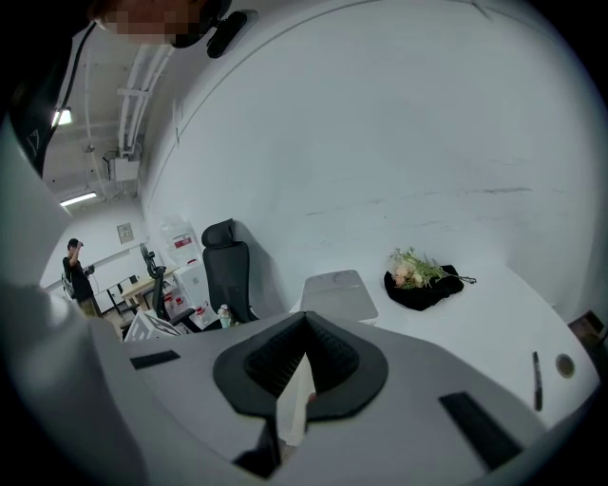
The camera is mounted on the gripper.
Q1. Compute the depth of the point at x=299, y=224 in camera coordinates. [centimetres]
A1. Estimated at 67.8 centimetres.

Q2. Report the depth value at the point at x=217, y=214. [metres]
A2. About 0.956 metres.

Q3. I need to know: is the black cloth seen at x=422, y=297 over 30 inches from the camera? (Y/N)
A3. N

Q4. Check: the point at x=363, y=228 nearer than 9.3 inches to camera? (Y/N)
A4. N

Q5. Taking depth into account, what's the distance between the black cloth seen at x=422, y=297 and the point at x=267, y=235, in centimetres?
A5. Looks like 74.9 centimetres.

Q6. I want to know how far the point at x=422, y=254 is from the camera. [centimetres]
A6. The camera is 47.3 centimetres from the point at x=422, y=254.

